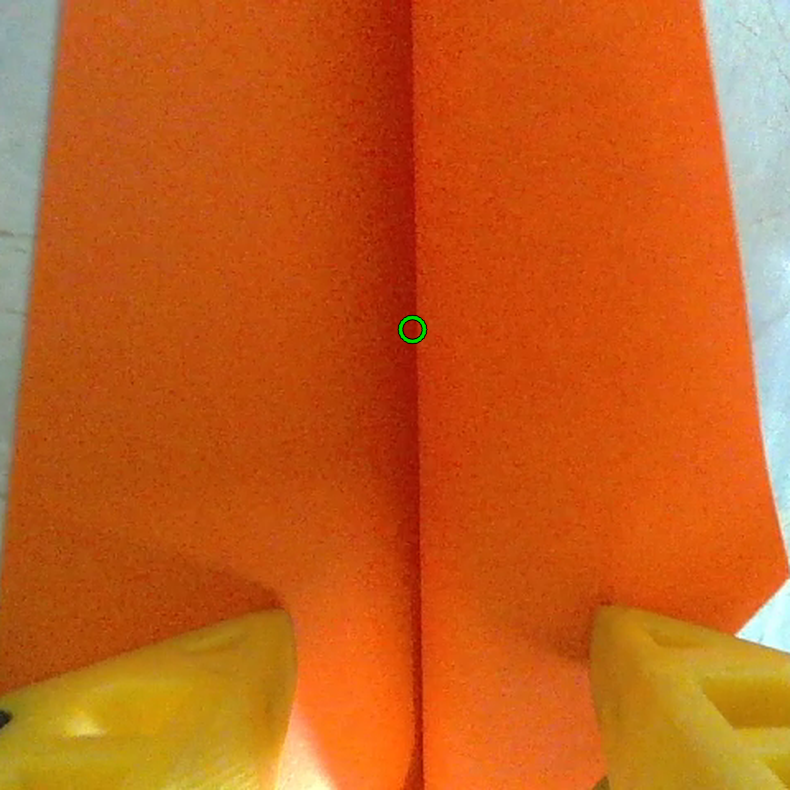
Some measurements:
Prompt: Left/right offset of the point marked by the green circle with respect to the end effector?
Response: Left 0.004 m

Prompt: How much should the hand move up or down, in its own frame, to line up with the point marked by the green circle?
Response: Up 0.041 m

